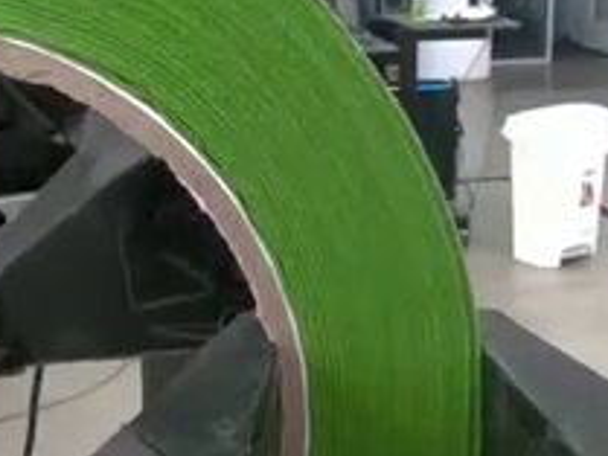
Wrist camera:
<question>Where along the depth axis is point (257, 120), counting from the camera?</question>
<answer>0.094 meters</answer>
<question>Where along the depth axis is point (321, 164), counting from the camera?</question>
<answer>0.095 meters</answer>
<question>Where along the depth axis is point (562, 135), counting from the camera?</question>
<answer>3.732 meters</answer>
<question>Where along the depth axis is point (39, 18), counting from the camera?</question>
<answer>0.093 meters</answer>
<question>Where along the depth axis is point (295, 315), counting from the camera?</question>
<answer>0.096 meters</answer>
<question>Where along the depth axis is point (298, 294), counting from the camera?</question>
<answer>0.096 meters</answer>
